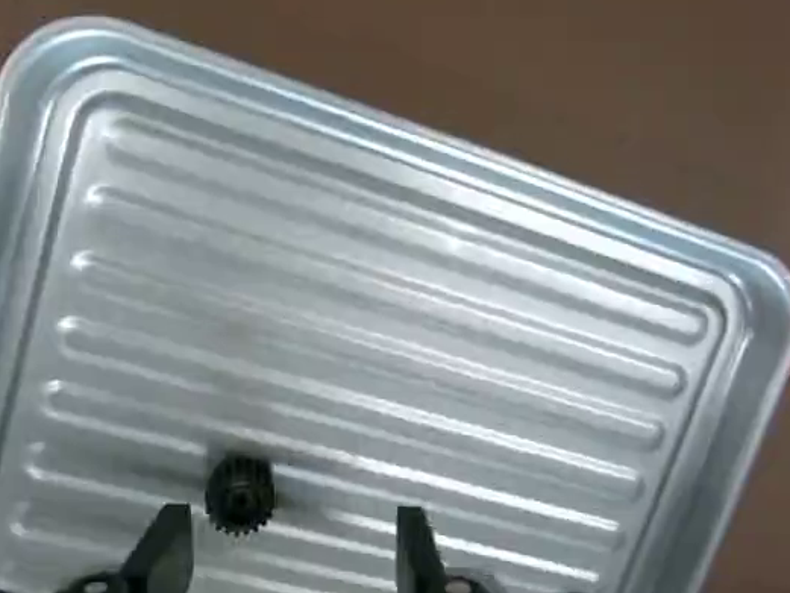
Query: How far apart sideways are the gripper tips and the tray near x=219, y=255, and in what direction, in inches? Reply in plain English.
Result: The lateral move that lines the hand up with the tray near x=219, y=255 is 1.0 inches to the left.
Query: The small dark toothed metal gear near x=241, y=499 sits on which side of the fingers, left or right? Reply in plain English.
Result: The side of the gripper that the small dark toothed metal gear near x=241, y=499 is on is the left.
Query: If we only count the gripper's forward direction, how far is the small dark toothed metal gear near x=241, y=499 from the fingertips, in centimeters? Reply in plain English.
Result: Depth-wise, along the approach, the small dark toothed metal gear near x=241, y=499 lies in front of the fingers by 1.9 centimeters.
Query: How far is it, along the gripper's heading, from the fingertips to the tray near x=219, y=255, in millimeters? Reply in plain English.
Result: Counting only the direction the gripper points, the tray near x=219, y=255 is ahead of the jaw tips by 29 millimeters.
